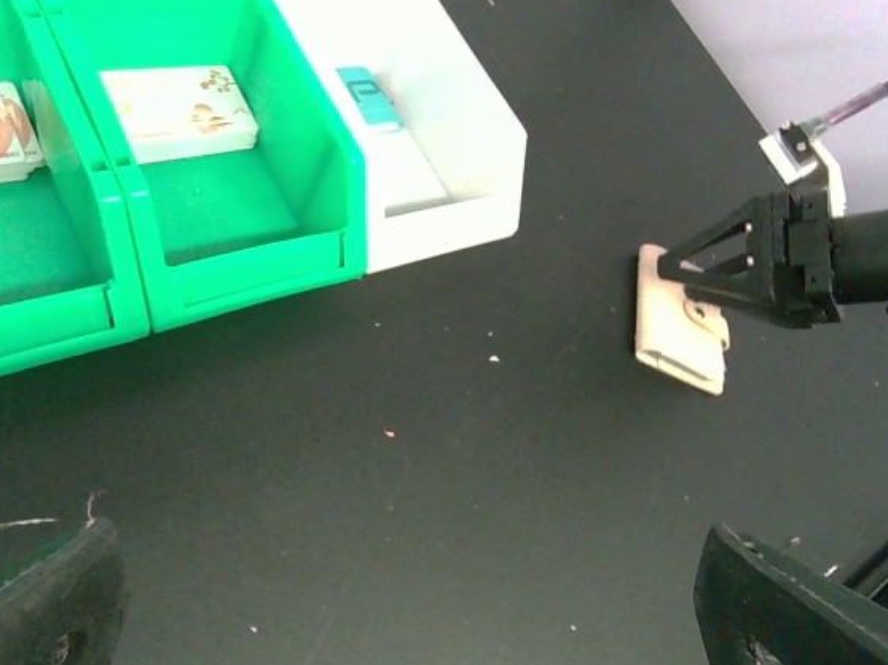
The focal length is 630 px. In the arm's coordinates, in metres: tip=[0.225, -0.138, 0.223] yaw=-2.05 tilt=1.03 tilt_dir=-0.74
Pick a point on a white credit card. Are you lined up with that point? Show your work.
White credit card: at (177, 112)
Spot straight below the gripper: (215, 655)
Offset right in the image ~ -0.071 m
Offset up in the image ~ 0.280 m
Image right, in the arm's axes = (cos(yaw), sin(yaw)) = (cos(-2.05), sin(-2.05)) = (-0.461, -0.887)
Image up, in the arm's axes = (-sin(yaw), cos(yaw)) = (0.887, -0.461)
Move = offset right * image right + offset up * image up = -0.071 * (-0.461, -0.887) + 0.280 * (0.887, -0.461) = (0.281, -0.066) m
Goal = tip + move = (0.225, -0.138) + (0.281, -0.066) = (0.506, -0.204) m
Distance to move = sqrt(0.281**2 + (-0.066)**2) = 0.289 m
Lined up (within 0.02 m)? 0.289 >= 0.02, so no
